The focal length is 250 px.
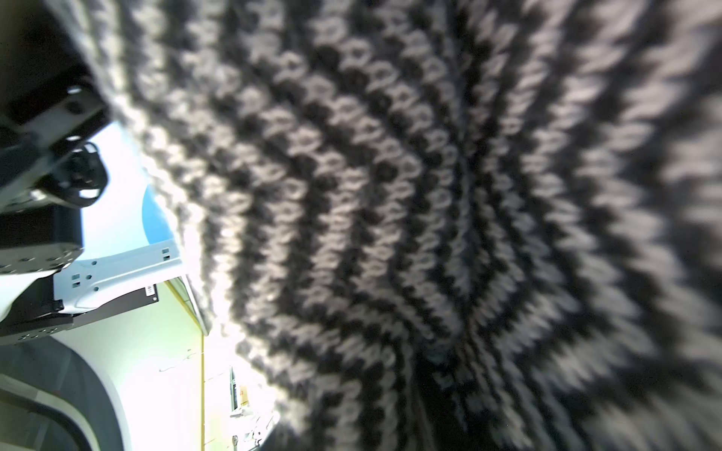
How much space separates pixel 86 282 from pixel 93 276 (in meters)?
0.011

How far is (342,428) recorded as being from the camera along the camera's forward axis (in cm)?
6.1

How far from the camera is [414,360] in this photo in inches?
3.10

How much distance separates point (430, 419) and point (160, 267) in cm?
45.0

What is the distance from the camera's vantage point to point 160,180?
0.057 meters

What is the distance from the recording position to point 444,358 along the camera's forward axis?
3.47 inches

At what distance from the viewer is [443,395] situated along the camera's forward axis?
0.069 m

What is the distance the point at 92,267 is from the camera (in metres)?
0.356

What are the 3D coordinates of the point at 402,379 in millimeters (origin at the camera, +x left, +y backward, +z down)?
(-12, -71, 43)

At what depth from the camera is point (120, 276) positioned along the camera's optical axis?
36.8 centimetres

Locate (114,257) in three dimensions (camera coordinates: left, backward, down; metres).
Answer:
(0.353, -0.361, 0.058)

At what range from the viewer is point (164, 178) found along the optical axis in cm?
5.6

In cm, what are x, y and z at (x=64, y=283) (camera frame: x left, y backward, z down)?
(41.2, -35.1, 9.0)

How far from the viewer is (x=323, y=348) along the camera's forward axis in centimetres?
6.5
